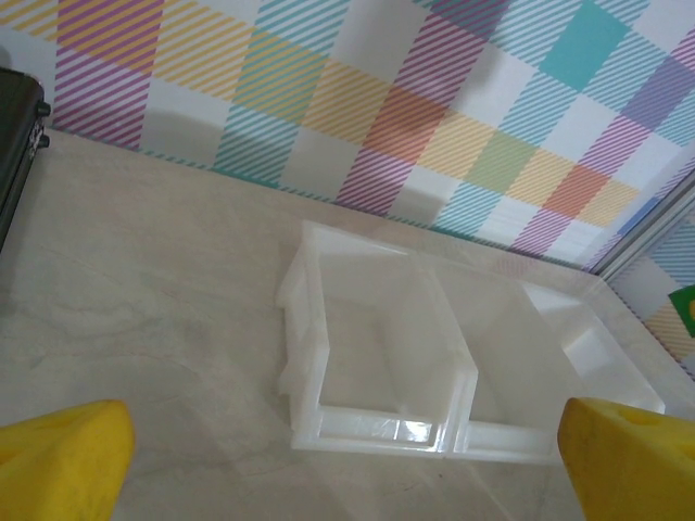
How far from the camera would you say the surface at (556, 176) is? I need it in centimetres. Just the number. 68.1
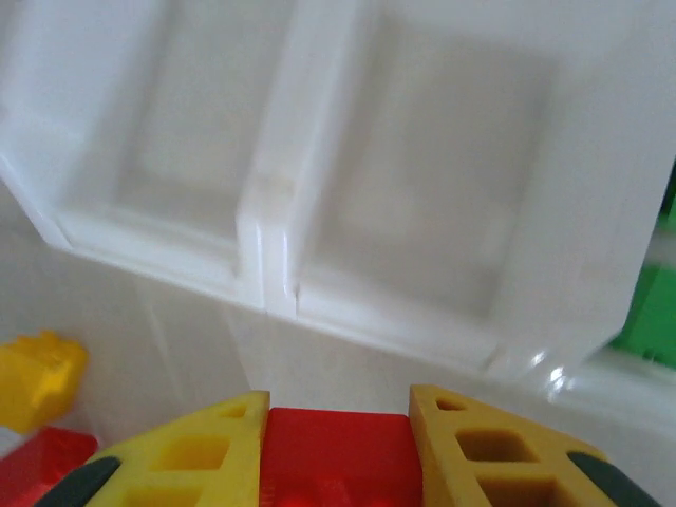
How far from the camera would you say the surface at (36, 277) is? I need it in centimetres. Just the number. 24.5
